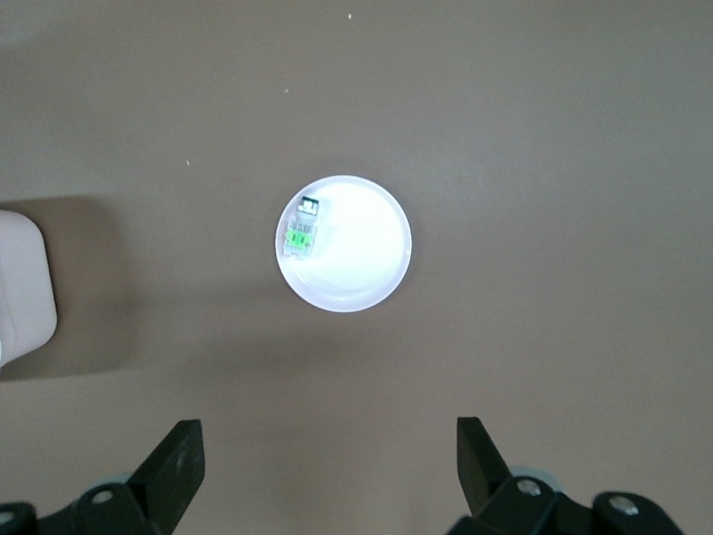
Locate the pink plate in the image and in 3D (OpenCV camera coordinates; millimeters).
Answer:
(357, 268), at (-3, -2, 603)

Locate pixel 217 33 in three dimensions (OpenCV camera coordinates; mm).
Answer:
(-190, -316, 575)

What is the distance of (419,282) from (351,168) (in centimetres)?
18.3

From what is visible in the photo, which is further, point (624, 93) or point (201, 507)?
point (201, 507)

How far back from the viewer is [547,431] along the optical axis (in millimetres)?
625

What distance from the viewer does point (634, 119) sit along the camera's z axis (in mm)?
574

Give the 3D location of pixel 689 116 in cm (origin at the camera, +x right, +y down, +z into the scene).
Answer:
(44.2, -20.5, 57.2)

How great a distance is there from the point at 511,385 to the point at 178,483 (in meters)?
0.571

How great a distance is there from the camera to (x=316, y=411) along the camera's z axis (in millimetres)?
630

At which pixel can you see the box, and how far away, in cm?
[22, 284], 54.3 cm

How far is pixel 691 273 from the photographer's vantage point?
1.951 feet

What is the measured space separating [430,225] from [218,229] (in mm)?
295

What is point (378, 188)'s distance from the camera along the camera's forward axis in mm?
584

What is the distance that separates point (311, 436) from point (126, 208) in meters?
0.421

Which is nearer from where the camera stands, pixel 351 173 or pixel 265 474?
pixel 351 173

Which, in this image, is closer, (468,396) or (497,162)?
(497,162)

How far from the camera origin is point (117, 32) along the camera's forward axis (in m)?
0.578

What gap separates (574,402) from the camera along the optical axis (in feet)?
2.032

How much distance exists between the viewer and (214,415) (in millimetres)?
635
